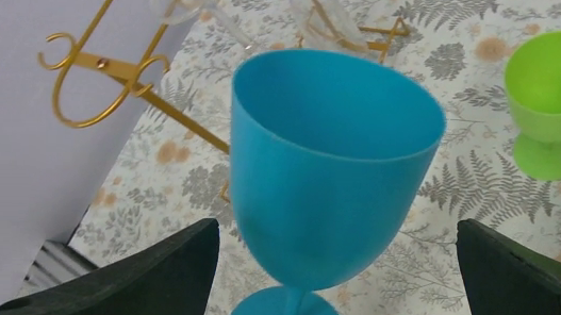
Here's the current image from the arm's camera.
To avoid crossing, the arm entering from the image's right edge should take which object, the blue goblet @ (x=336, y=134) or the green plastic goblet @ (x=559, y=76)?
the green plastic goblet

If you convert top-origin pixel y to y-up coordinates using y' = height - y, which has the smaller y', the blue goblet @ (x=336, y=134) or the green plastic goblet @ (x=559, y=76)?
the blue goblet

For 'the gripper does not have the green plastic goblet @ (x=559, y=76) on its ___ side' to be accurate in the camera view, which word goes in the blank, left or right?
left

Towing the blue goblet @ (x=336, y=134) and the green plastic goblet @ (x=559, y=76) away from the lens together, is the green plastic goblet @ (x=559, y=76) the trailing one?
no

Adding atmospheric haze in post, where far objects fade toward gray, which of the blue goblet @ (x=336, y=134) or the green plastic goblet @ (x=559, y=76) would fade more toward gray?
the green plastic goblet

